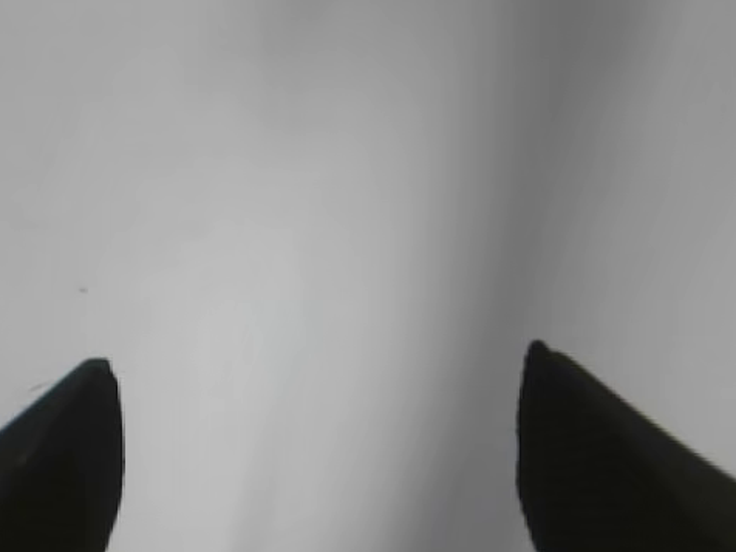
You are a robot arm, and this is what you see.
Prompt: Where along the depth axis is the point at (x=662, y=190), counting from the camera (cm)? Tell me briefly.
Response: 29.7 cm, roughly.

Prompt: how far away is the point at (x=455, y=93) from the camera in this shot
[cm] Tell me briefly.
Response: About 28.3 cm from the camera.

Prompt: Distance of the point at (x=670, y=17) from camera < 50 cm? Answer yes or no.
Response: yes

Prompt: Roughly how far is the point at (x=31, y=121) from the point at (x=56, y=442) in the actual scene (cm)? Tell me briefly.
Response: The distance is about 22.2 cm.

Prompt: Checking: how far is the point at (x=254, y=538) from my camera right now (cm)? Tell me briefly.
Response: That's 33.4 cm.

